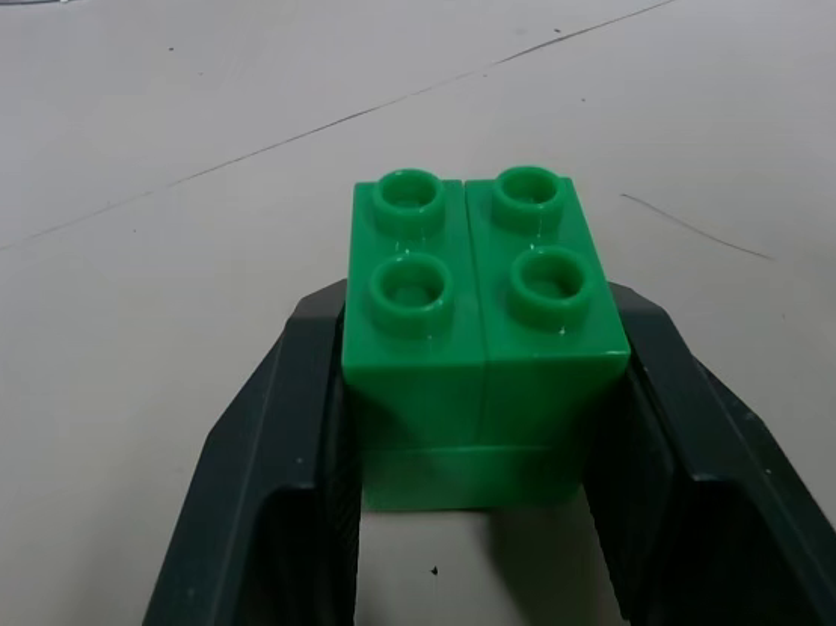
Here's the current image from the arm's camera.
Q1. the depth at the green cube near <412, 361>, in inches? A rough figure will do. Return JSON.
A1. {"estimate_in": 3}

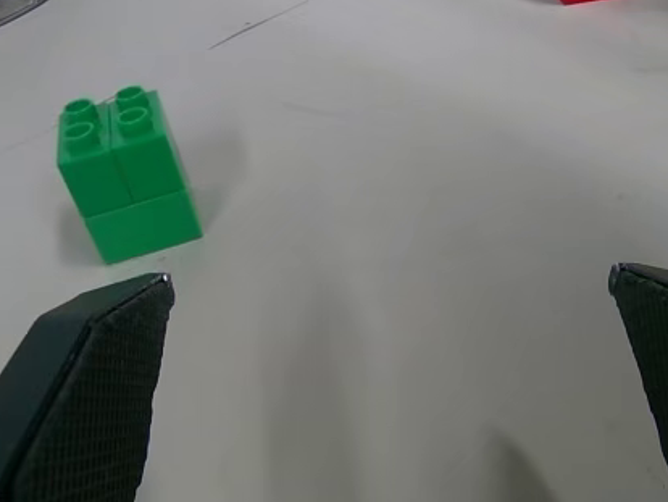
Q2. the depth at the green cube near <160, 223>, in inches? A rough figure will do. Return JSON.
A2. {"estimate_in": 7}

